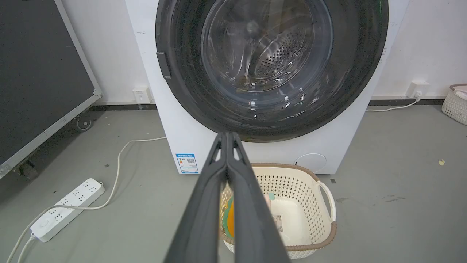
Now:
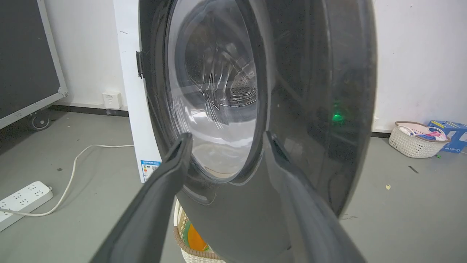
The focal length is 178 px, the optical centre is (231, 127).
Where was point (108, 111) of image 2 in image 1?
[140, 106]
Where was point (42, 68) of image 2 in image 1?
[76, 74]
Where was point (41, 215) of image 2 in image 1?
[97, 208]
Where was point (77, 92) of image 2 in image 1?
[111, 92]
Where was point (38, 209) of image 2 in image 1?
[94, 203]
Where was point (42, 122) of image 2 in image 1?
[85, 123]
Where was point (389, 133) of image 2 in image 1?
[442, 100]
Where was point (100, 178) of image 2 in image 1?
[142, 171]
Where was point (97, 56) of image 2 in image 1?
[122, 54]
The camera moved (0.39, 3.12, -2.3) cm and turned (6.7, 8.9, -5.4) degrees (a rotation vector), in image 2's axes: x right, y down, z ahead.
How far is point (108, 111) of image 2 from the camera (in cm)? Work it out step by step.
In image 1: (140, 106)
Lens distortion: small
Without the rotation = (140, 106) rotated by (-6.7, -8.9, 5.4) degrees = (105, 115)
Parallax in y = 115 - 111 = 4 px, too small to triangulate
Depth ~ 112.5 cm
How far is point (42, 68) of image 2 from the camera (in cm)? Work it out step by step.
In image 1: (76, 74)
Lens distortion: too large to triangulate
Depth ~ 84.4 cm
